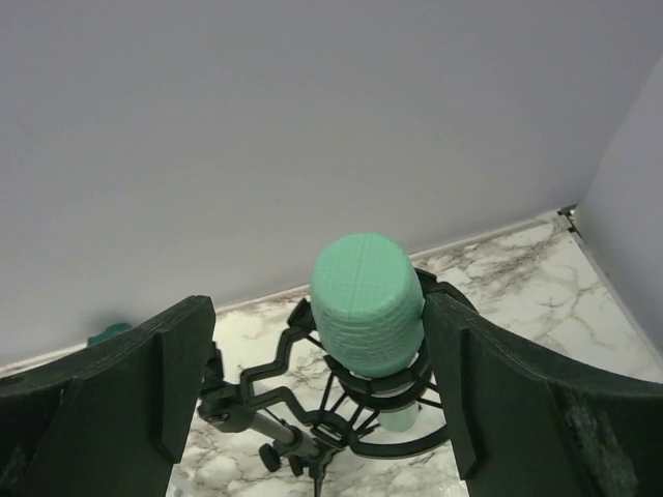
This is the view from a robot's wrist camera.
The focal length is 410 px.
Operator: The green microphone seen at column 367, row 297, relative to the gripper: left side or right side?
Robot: right
